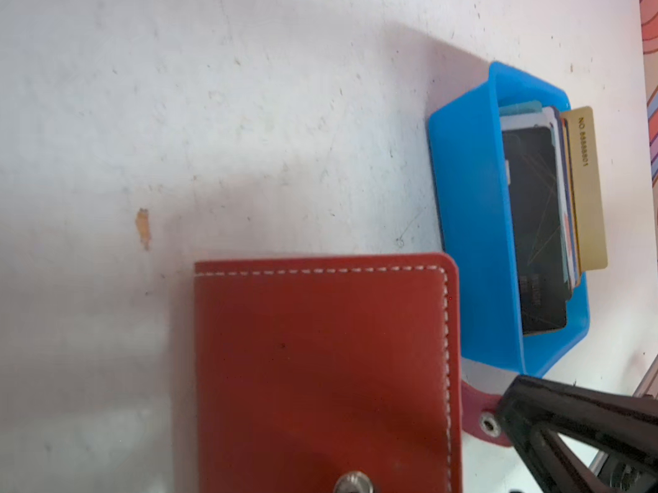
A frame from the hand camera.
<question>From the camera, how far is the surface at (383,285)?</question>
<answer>Around 9.8 cm</answer>
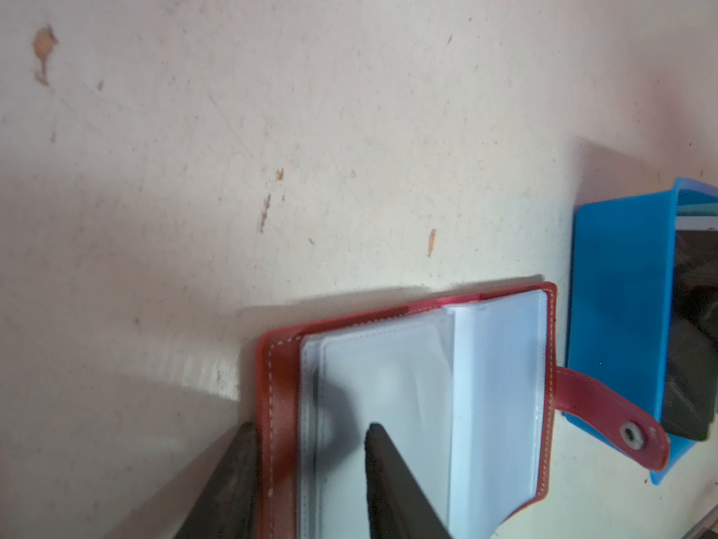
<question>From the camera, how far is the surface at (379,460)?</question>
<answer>Around 8.3 cm</answer>
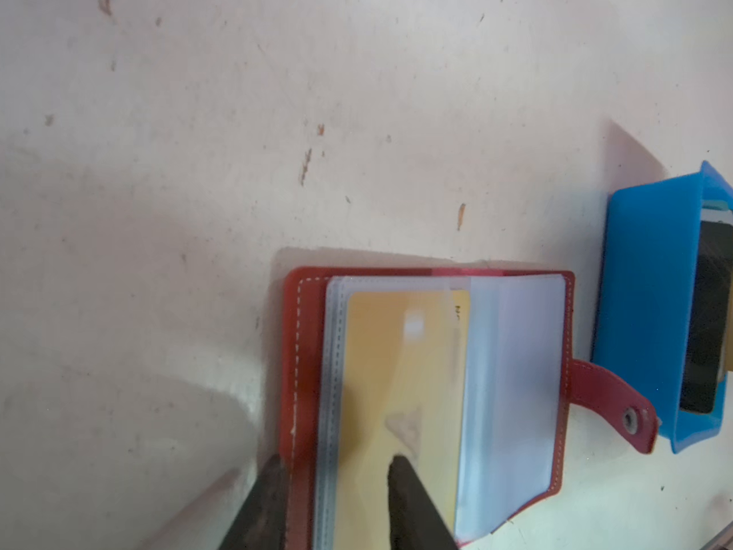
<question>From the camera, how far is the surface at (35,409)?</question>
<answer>Around 7.3 cm</answer>
